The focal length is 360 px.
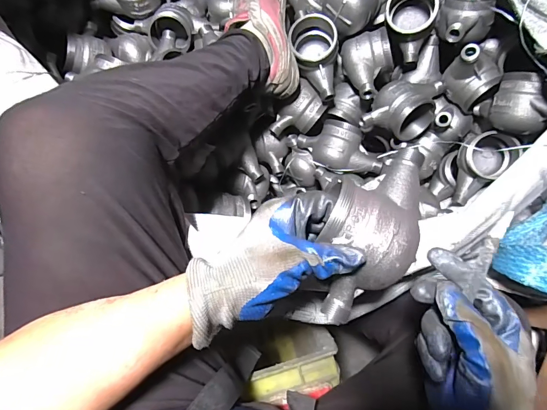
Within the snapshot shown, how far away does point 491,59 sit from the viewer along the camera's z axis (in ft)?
1.926

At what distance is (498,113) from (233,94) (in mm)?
396

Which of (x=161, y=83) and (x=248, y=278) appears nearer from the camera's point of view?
(x=248, y=278)

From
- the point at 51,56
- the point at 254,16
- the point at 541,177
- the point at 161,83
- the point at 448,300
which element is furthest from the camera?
the point at 51,56

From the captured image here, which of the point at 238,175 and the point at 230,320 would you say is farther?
the point at 238,175

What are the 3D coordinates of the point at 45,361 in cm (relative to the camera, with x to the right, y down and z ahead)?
(-15.8, 10.8, 25.0)

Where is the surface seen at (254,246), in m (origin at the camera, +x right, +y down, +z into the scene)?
(-0.014, 0.030, 0.260)

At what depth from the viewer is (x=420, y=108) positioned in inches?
23.67

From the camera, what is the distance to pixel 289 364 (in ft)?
1.482

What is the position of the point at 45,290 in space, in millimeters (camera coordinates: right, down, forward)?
(-170, 64, 268)

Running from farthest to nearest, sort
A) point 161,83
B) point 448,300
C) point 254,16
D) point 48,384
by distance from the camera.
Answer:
1. point 254,16
2. point 161,83
3. point 448,300
4. point 48,384

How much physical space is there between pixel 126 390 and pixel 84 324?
5.6 cm

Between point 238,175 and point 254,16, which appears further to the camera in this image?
point 238,175

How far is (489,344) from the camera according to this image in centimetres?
25.8

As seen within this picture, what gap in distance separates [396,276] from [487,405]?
0.338ft

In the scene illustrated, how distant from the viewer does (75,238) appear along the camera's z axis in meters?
0.263

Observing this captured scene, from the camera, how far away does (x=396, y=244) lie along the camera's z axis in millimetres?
276

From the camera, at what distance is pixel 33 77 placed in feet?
1.286

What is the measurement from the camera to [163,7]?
0.656 meters

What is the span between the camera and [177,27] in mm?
663

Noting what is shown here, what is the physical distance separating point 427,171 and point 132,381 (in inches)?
23.67

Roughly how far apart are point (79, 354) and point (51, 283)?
0.056 m

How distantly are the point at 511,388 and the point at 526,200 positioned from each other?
0.931 ft
